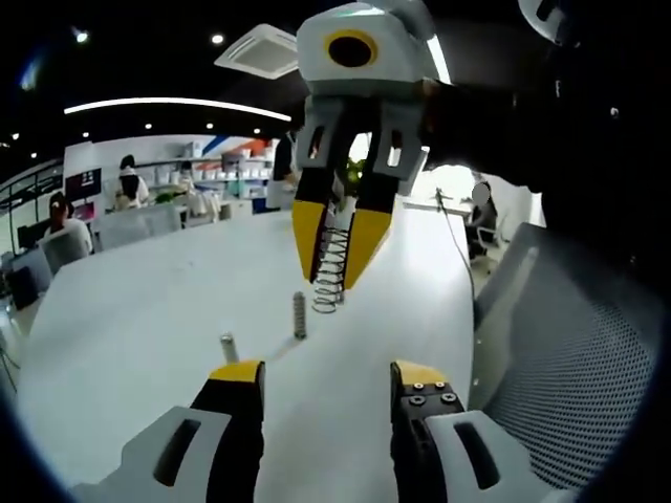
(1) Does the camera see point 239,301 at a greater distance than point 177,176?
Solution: no
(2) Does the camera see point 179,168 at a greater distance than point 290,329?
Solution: yes
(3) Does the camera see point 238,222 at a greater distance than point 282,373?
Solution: yes
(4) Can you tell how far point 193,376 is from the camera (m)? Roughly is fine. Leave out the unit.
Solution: 0.17
